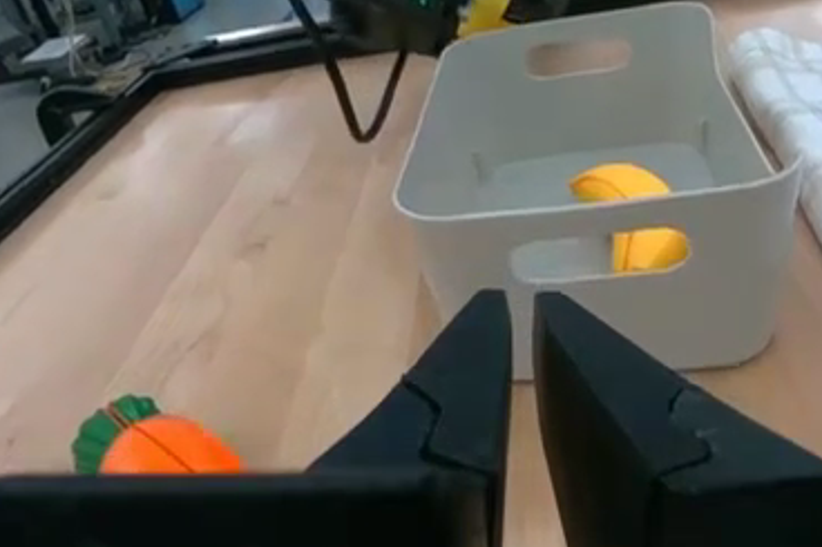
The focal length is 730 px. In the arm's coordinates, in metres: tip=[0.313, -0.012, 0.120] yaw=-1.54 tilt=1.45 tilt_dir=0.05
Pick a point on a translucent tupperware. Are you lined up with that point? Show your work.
Translucent tupperware: at (485, 313)
Going straight down, the gripper lands: below the image
Offset right in the image ≈ -0.004 m
Offset up in the image ≈ -0.010 m, after correcting for the viewing angle (in raw pixels, the point is above the landing spot)
Image right, in the arm's axes = (cos(yaw), sin(yaw)) = (cos(-1.54), sin(-1.54)) = (0.031, -1.000)
Image up, in the arm's axes = (-sin(yaw), cos(yaw)) = (1.000, 0.031)
Move = offset right × image right + offset up × image up = -0.004 × (0.031, -1.000) + (-0.010) × (1.000, 0.031) = (-0.010, 0.004) m
Target = tip + move = (0.313, -0.012) + (-0.010, 0.004) = (0.303, -0.008) m
Distance to move = √((-0.010)² + 0.004²) = 0.011 m
Lined up (within 0.02 m)? 0.011 < 0.02, so yes
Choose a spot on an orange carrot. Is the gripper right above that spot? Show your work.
Orange carrot: at (157, 445)
Going straight down, the gripper lands: below the image
Offset right in the image ≈ -0.133 m
Offset up in the image ≈ 0.092 m
Image right, in the arm's axes = (cos(yaw), sin(yaw)) = (cos(-1.54), sin(-1.54)) = (0.031, -1.000)
Image up, in the arm's axes = (-sin(yaw), cos(yaw)) = (1.000, 0.031)
Move = offset right × image right + offset up × image up = -0.133 × (0.031, -1.000) + 0.092 × (1.000, 0.031) = (0.088, 0.136) m
Target = tip + move = (0.313, -0.012) + (0.088, 0.136) = (0.401, 0.124) m
Distance to move = √(0.088² + 0.136²) = 0.162 m
Lined up (within 0.02 m)? 0.162 ≥ 0.02, so no
